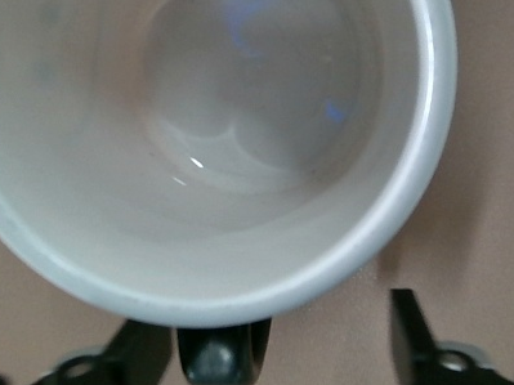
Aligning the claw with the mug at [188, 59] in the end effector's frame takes 32 mm left and 81 mm up.
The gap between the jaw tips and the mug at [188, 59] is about 88 mm.
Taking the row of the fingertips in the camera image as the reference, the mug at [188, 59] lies above it.
